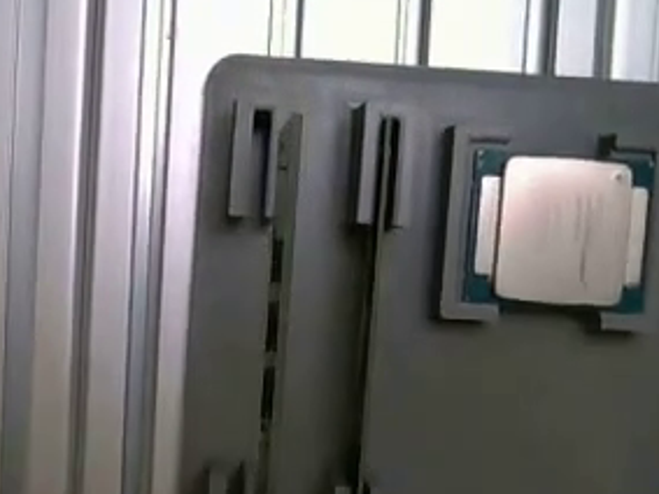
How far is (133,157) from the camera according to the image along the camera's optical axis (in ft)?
0.931

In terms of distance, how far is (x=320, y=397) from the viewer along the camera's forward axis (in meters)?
0.282

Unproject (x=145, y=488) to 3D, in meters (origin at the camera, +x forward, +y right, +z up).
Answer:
(0.283, -0.058, -0.077)

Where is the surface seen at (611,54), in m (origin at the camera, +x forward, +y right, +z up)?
(0.304, 0.086, 0.059)

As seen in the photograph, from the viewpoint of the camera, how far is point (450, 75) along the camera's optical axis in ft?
0.949

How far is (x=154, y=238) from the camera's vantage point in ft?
0.938

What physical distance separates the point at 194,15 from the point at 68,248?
83 millimetres

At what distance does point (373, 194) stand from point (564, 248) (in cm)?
5.8

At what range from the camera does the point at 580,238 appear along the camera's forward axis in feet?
0.918

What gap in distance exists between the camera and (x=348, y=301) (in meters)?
0.283

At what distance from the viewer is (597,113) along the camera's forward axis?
295mm

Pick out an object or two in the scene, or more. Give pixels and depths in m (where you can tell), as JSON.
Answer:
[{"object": "silver processor chip", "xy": [562, 229], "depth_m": 0.279}, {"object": "ram", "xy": [275, 355]}, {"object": "holder plate", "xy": [511, 469], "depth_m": 0.290}]

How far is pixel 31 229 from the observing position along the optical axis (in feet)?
0.921

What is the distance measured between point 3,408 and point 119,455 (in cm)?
4.0

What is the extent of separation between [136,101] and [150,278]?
0.183 feet
